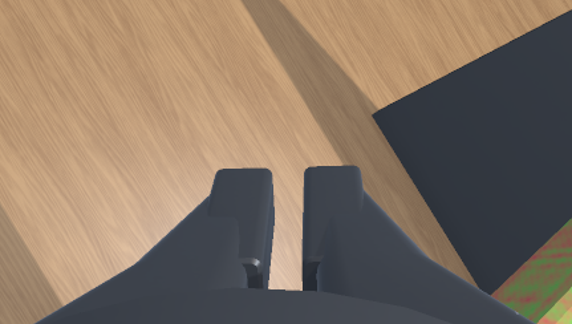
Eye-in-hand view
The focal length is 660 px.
Query: Is distance camera to the surface at (469,6) smaller than 70 centimetres? True or false?
Result: False.
Query: Given 200 centimetres, is the surface at (326,35) nearer the camera than that? True or false?
Result: True.
Query: is the surface at (348,146) further away than 50 centimetres from cam
True or false?
Result: True.
Query: In terms of distance from the camera, does the surface at (282,89) exceed the surface at (14,313)? True or false?
Result: True.
